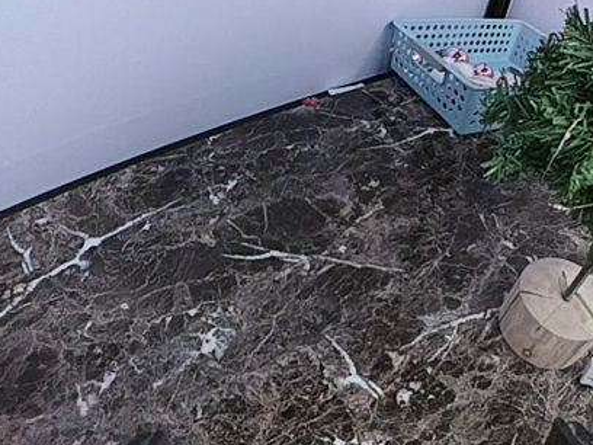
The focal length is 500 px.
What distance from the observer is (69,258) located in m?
0.44

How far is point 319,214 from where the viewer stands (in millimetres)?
513

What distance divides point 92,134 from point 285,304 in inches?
11.46

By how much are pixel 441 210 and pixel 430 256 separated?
2.88 inches

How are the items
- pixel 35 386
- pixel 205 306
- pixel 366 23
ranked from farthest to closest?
pixel 366 23 > pixel 205 306 > pixel 35 386

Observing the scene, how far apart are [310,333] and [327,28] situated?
0.43m

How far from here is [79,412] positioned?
34.1 centimetres

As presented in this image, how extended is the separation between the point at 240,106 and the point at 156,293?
11.97 inches

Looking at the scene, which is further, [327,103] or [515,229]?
[327,103]

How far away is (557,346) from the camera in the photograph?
1.212 feet

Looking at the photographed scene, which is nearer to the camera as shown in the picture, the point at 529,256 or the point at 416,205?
the point at 529,256

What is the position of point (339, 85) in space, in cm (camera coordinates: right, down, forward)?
(6.3, -20.6, 73.0)

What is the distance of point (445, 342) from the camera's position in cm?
41.2

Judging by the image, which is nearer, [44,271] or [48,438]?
[48,438]

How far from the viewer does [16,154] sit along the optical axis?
47.5 centimetres

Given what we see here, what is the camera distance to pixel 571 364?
1.283ft

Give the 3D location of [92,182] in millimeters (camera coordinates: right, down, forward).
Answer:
(-225, -41, 517)

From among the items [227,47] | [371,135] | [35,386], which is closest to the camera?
[35,386]

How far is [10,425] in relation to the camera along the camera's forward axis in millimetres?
323

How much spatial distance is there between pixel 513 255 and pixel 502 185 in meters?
0.12

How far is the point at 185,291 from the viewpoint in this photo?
431 millimetres

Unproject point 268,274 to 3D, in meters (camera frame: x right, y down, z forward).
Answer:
(-0.026, 0.047, 0.453)

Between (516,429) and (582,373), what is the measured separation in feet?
0.31
